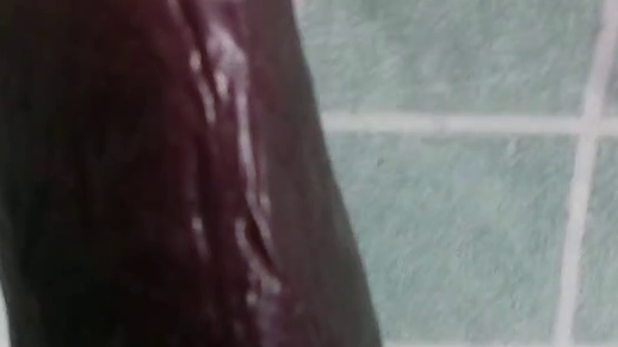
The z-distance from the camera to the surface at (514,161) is 172 mm.
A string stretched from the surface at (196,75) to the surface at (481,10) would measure 84 mm.
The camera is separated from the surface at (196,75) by 89 mm.
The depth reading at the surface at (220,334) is 90 mm.
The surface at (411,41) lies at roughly 164 mm from the camera.
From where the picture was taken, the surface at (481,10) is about 164 mm away.
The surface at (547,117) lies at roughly 170 mm from the camera.
